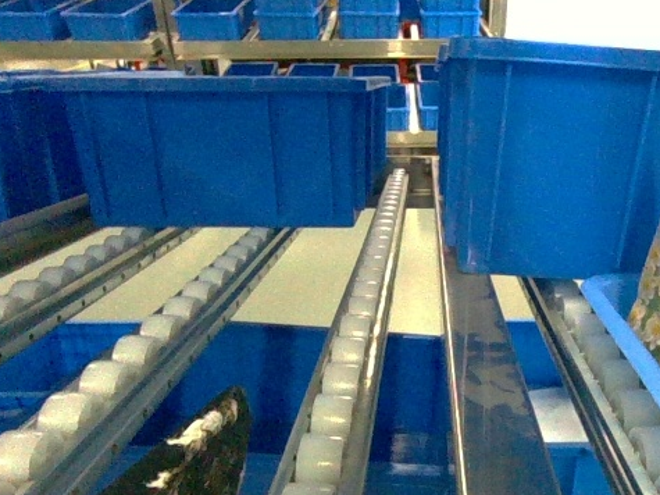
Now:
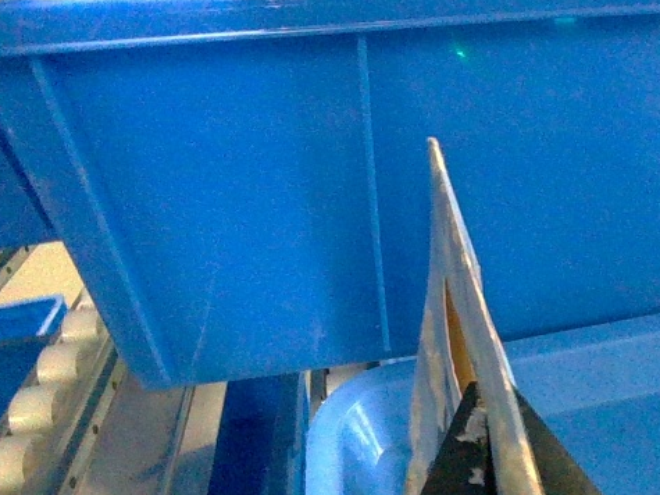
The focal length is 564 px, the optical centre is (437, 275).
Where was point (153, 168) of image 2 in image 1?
[530, 131]
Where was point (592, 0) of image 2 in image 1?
out of view
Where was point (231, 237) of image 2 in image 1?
[553, 177]
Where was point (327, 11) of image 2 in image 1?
[643, 61]
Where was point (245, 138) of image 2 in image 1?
[581, 121]
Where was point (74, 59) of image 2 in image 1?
[521, 70]
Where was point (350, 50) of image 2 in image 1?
[647, 82]
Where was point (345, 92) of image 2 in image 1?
[638, 103]
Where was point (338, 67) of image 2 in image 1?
[638, 89]
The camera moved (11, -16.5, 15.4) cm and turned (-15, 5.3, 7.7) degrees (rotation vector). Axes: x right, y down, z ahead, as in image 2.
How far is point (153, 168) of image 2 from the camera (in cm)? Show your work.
In image 1: (530, 131)
Lens distortion: small
Without the rotation = (530, 131) rotated by (15, -5.3, -7.7) degrees = (452, -48)
Disparity in x = 452 - 153 = 299 px
Pixels from centre = 452 - 437 = 15 px
Depth = (focal length · move right - pixels from centre · move ahead) / disparity = (564 · 11 - 15 · 15.4) / 299 = (6204 - 231) / 299 = 5973 / 299 = 20.0 cm
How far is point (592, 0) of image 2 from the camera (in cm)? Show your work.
In image 1: out of view, so can't triangulate
Depth by eye ≈ 18.6 cm
